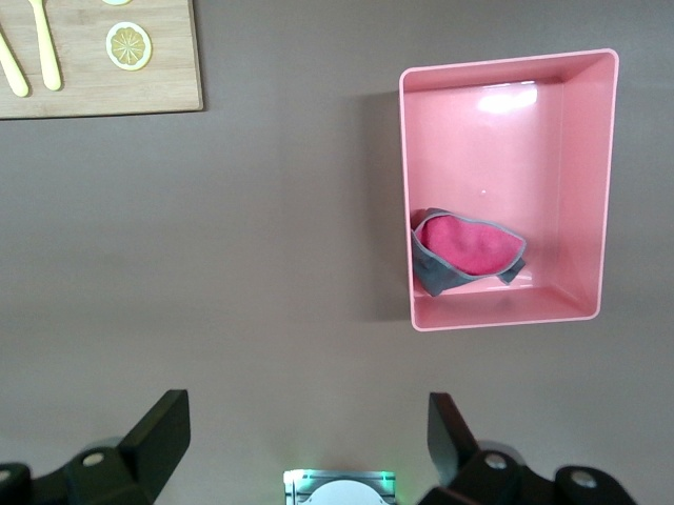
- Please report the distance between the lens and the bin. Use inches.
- 18.3 in
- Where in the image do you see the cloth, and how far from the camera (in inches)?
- <469, 250>, 22.9 in
